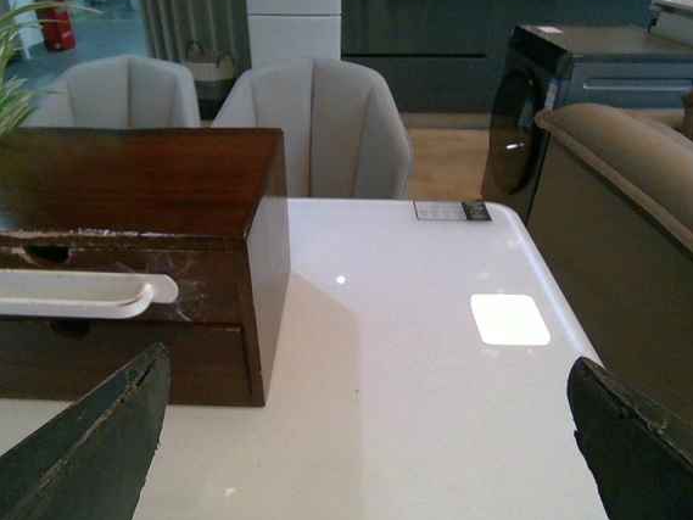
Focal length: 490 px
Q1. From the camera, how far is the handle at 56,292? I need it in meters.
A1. The estimated depth of the handle at 56,292 from the camera is 0.408 meters.

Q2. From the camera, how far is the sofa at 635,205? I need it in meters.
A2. The estimated depth of the sofa at 635,205 from the camera is 1.245 meters.

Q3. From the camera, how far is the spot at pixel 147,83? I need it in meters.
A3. The estimated depth of the spot at pixel 147,83 from the camera is 1.169 meters.

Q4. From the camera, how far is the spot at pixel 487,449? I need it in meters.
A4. The estimated depth of the spot at pixel 487,449 from the camera is 0.484 meters.

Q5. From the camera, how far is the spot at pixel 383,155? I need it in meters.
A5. The estimated depth of the spot at pixel 383,155 from the camera is 1.144 meters.

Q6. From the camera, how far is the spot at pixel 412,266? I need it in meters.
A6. The estimated depth of the spot at pixel 412,266 from the camera is 0.751 meters.

